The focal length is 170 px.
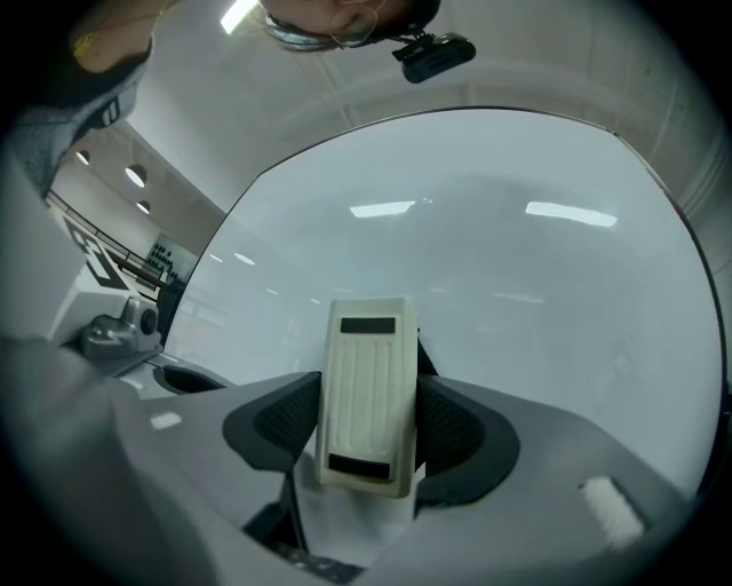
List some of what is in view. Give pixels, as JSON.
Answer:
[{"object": "eraser", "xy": [367, 394]}]

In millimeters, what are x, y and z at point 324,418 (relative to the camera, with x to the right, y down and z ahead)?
(-24, 70, 81)

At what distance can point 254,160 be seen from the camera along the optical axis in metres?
1.942

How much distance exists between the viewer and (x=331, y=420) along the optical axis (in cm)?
7.9

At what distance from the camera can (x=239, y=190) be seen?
2035mm

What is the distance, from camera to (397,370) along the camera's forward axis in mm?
84

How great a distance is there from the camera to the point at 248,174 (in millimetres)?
2015

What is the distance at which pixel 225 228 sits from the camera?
1.669 ft

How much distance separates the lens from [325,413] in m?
0.081

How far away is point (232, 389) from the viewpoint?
5.5 cm
